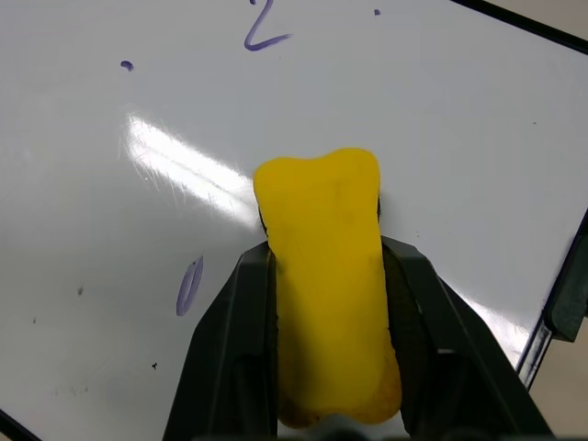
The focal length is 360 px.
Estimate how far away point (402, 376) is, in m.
0.08
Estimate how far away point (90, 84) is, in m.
0.13
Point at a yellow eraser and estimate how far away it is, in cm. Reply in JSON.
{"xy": [337, 367], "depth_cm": 8.2}
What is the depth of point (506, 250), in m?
0.11
